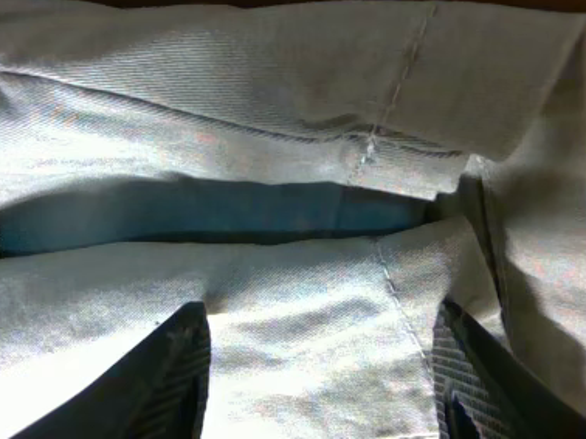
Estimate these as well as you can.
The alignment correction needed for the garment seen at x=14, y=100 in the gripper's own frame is 50 mm to the left and 46 mm up.
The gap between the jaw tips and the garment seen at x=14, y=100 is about 68 mm.
